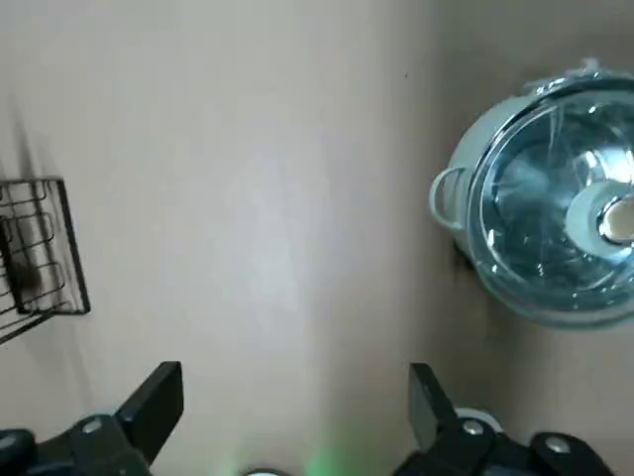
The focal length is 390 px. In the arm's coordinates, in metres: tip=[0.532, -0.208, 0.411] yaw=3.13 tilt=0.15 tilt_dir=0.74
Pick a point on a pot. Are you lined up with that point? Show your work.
Pot: at (551, 243)
Where the gripper would land: (349, 214)
Gap right in the image ≈ 0.253 m
Gap up in the image ≈ -0.023 m
Image right, in the arm's axes = (cos(yaw), sin(yaw)) = (cos(3.13), sin(3.13)) = (-1.000, 0.012)
Image up, in the arm's axes = (-sin(yaw), cos(yaw)) = (-0.012, -1.000)
Move = gap right × image right + gap up × image up = 0.253 × (-1.000, 0.012) + (-0.023) × (-0.012, -1.000) = (-0.253, 0.026) m
Goal = tip + move = (0.532, -0.208) + (-0.253, 0.026) = (0.279, -0.182) m
Length of the move = √((-0.253)² + 0.026²) = 0.254 m
Lined up (within 0.02 m)? 0.254 ≥ 0.02, so no
